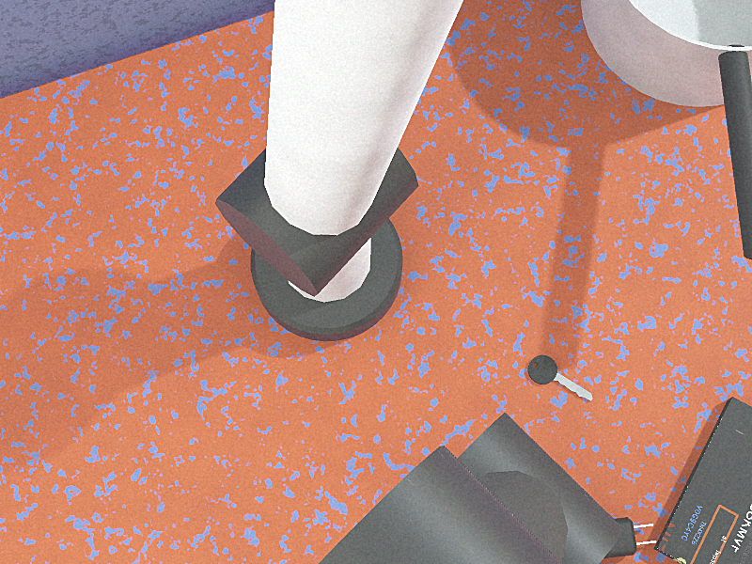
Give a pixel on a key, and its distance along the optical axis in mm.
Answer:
[551,374], 969 mm

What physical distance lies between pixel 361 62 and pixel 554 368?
56.1 centimetres

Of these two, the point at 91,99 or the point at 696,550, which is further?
the point at 91,99

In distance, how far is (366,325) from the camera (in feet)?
3.147

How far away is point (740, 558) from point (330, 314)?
364 mm

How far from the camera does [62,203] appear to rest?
39.71 inches

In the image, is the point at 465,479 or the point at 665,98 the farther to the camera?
the point at 665,98

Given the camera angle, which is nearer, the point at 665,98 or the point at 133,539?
the point at 133,539

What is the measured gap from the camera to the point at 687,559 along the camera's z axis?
0.922 m

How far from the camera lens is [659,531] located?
0.941 meters

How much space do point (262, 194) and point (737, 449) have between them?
43.7cm

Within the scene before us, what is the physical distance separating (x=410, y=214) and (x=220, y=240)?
0.519ft

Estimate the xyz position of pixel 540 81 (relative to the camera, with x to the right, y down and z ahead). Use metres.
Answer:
(0.140, -0.171, 1.036)

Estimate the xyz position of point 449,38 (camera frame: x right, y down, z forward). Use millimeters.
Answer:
(64, -210, 1047)

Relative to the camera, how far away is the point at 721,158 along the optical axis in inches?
40.11

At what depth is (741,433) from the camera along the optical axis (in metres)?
0.946

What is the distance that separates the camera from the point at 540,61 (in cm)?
104.1

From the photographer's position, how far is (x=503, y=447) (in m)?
0.725
